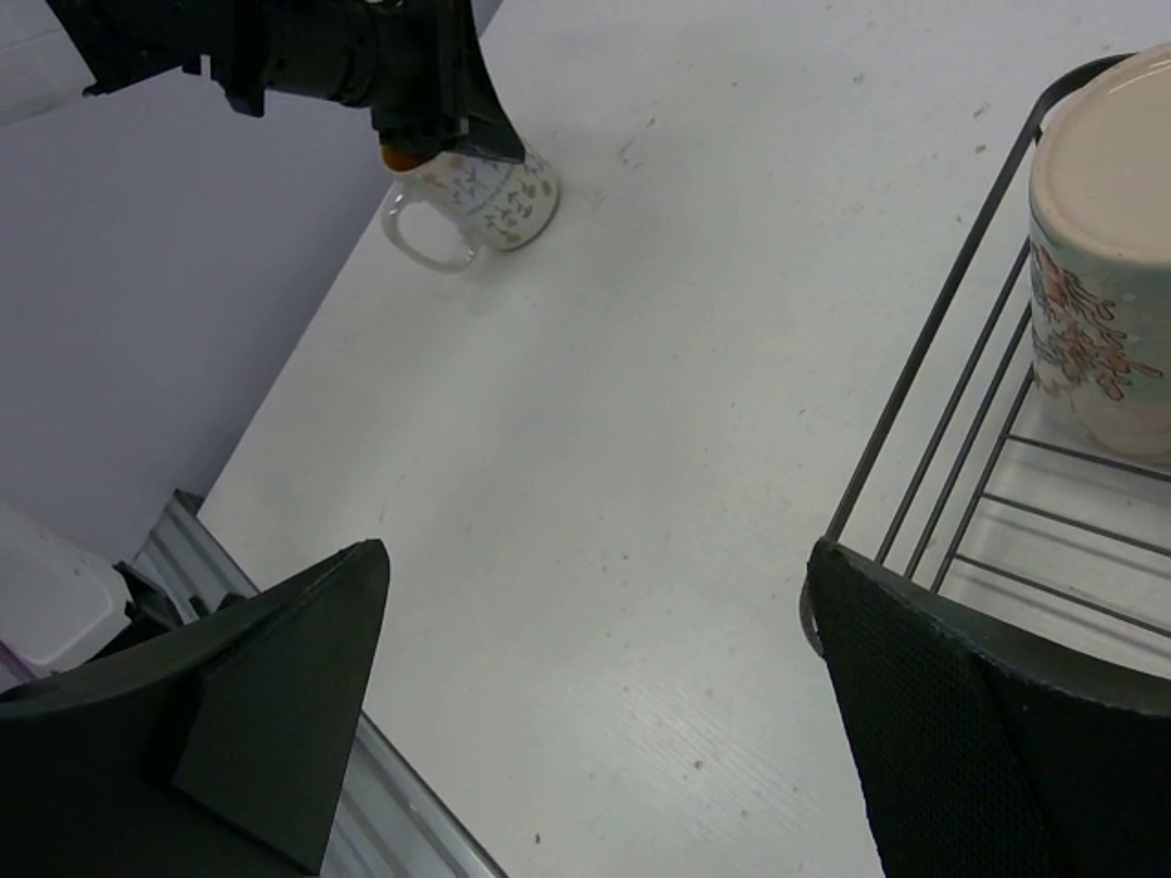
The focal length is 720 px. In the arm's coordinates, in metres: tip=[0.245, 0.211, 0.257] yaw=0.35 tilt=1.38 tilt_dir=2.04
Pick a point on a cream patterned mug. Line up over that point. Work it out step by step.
Cream patterned mug: at (1107, 256)
Going straight down, the gripper lands at: (882, 688)
Offset right in the picture ≈ 0.113 m
Offset up in the picture ≈ 0.083 m
Picture right, in the arm's axes = (cos(yaw), sin(yaw)) = (cos(0.35), sin(0.35)) = (0.939, 0.343)
Picture up, in the arm's axes = (-sin(yaw), cos(yaw)) = (-0.343, 0.939)
Move = offset right × picture right + offset up × picture up = 0.113 × (0.939, 0.343) + 0.083 × (-0.343, 0.939) = (0.078, 0.117) m
Target = tip + move = (0.245, 0.211) + (0.078, 0.117) = (0.323, 0.328) m
Distance to move = √(0.078² + 0.117²) = 0.141 m
Lined up to begin with (within 0.02 m)? 0.141 ≥ 0.02, so no
